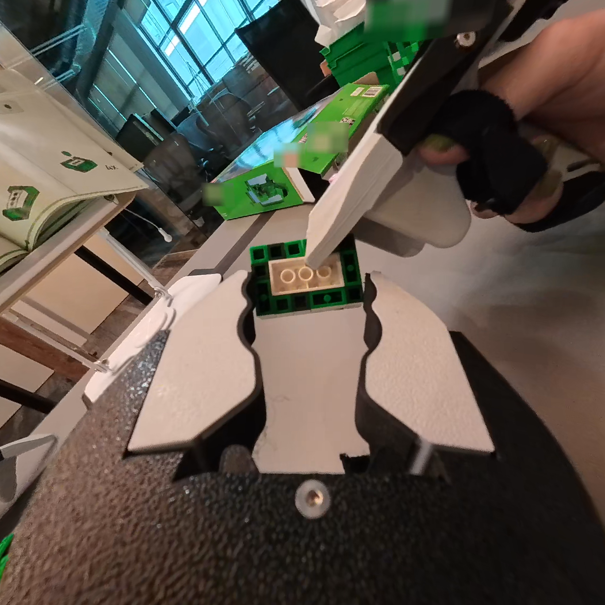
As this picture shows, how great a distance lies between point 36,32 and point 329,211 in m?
5.954

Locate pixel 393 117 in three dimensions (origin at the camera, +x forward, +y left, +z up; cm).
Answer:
(9.9, -3.2, 6.5)

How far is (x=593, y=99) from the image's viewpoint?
112mm

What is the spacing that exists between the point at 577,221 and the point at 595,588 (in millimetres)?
209

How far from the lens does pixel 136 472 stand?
0.192ft

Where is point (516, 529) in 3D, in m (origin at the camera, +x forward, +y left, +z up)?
(0.050, -0.036, -0.038)

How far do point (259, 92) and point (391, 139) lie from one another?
164.79 inches

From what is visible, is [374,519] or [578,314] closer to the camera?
[374,519]

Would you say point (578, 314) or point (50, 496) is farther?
point (578, 314)

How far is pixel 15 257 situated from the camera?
31.0 centimetres

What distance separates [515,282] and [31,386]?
159.26 inches

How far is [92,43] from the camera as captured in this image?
14.543 feet

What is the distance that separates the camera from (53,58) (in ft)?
13.336

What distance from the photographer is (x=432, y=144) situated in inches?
4.19

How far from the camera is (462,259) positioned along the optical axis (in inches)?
8.25

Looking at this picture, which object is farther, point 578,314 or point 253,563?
point 578,314

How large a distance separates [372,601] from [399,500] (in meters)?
0.014

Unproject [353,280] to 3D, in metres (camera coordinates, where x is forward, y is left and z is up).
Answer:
(0.130, -0.023, 0.011)

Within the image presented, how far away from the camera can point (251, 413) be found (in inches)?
2.82

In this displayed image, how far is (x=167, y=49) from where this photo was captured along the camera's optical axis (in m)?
4.874

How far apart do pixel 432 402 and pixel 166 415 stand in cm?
6.2
